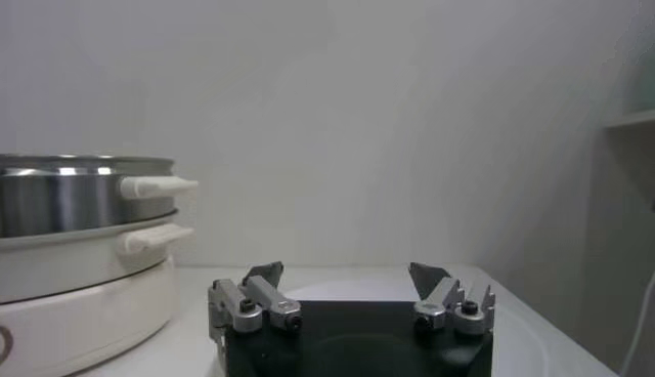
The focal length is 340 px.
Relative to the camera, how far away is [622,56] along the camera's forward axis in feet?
2.21

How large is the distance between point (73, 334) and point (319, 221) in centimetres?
45.0

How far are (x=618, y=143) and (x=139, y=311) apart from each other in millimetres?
905

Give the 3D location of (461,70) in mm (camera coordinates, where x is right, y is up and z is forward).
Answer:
(264, 244, 680)

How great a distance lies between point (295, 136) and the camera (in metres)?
0.70

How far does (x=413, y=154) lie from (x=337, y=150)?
0.16 meters

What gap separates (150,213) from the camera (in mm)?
390

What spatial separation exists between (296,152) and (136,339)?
43.4cm

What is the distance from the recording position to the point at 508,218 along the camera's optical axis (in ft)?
2.30

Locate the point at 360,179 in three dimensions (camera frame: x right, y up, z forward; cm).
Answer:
(6.1, 2.1, 69.9)

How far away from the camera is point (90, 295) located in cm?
33.6

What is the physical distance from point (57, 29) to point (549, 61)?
1042 mm

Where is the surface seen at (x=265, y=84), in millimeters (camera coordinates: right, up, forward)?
(-137, 219, 697)

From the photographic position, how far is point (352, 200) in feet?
2.30

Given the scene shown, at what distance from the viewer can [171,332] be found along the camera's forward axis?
427 mm

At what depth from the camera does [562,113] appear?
0.69m

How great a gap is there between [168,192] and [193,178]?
13.93 inches

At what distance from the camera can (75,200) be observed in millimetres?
322
